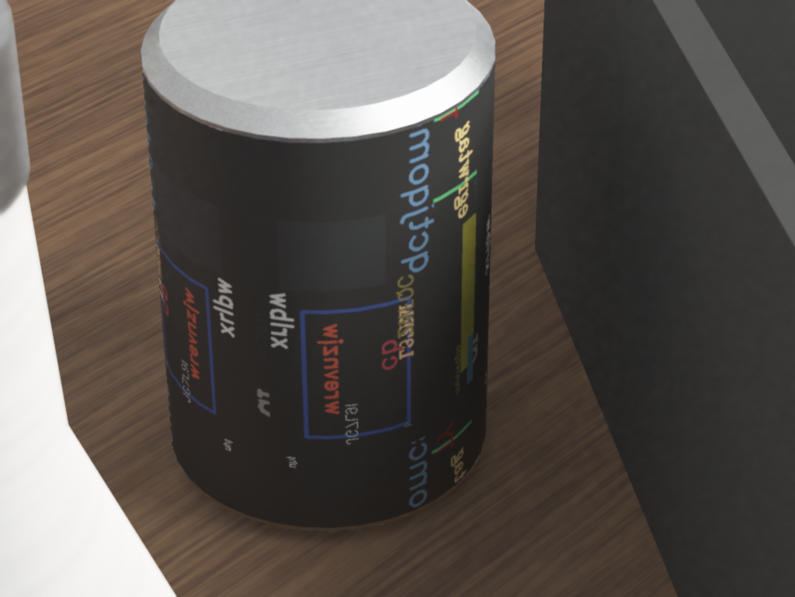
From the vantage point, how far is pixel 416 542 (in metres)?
0.504

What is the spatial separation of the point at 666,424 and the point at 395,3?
10.7 centimetres

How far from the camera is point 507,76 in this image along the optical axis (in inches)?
26.42

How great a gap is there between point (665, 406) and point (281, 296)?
8.6 cm

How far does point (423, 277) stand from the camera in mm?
469

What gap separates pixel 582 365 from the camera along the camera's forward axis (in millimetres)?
556

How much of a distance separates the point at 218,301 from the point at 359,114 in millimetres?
56

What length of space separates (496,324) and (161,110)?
5.57 inches

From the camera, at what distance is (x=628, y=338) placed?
1.664 ft

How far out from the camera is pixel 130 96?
66.2 centimetres

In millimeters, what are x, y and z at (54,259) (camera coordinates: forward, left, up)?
(594, 90, 10)

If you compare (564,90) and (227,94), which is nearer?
(227,94)

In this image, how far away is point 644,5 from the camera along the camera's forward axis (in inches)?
18.24

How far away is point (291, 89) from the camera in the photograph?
449 mm

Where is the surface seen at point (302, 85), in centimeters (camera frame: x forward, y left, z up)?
(45.0, 1.9, 4.3)

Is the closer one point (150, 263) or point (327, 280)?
point (327, 280)

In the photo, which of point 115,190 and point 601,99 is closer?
point 601,99

